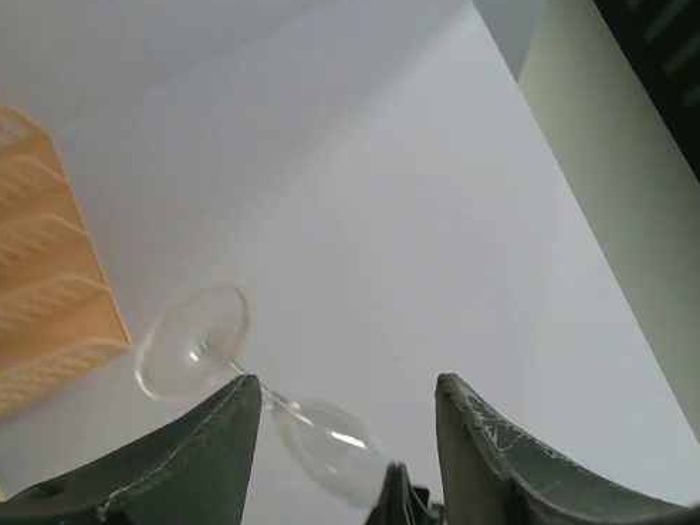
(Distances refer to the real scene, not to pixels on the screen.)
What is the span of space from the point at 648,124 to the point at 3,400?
226.3 centimetres

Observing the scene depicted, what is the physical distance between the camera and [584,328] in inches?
31.16

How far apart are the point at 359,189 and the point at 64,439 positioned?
22.19 inches

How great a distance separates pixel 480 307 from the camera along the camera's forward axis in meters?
0.80

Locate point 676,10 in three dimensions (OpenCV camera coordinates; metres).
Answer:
(1.159, -0.894, 1.933)

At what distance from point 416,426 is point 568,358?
244mm

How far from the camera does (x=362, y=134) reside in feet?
2.79

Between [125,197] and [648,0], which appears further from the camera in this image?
[648,0]

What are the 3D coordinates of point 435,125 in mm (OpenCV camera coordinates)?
(130, -207, 846)

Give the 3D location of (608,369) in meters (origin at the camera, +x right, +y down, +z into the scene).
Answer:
(0.379, 0.157, 0.780)

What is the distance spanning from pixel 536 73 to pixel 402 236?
1.64 m

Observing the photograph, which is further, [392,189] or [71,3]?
[392,189]

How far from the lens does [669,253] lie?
2.00 m

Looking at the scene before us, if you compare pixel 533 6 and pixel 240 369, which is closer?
pixel 240 369

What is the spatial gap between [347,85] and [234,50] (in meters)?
0.18

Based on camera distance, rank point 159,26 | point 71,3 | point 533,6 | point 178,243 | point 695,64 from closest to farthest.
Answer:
1. point 71,3
2. point 159,26
3. point 178,243
4. point 533,6
5. point 695,64

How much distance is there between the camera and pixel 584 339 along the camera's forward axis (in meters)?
0.79

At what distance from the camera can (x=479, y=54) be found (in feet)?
2.82

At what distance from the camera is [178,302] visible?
82.3 centimetres

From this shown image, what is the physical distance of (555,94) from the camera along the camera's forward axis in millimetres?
2141

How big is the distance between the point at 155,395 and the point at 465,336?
0.45 meters

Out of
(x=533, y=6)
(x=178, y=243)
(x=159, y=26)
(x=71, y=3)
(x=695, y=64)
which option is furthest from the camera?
(x=695, y=64)

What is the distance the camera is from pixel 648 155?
209.0 centimetres
